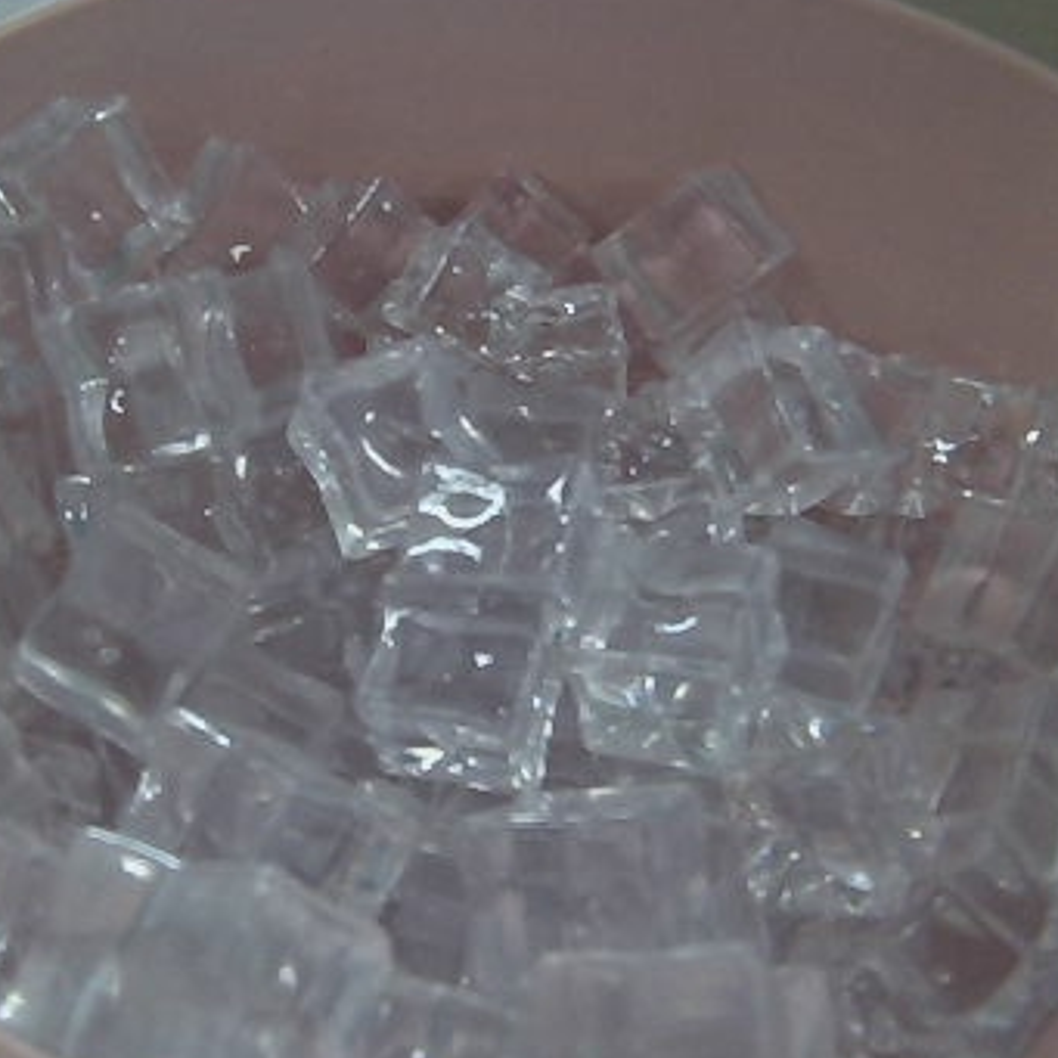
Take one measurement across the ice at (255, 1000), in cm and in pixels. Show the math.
Real size ≈ 2.4 cm
Endpoints: (119, 945), (366, 1046)
Size in pixels = sqrt((366 - 119)^2 + (1046 - 945)^2) = 267 px
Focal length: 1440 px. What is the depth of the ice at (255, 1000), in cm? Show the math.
Distance from the camera = focal length * real size / size in pixels = 1440 * 2.4 / 267 = 12.9 cm
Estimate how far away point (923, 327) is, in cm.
23.2
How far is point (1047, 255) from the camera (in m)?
0.217
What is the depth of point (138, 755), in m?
0.180
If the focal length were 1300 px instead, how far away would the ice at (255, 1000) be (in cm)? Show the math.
Distance from the camera = focal length * real size / size in pixels = 1300 * 2.4 / 267 = 11.7 cm
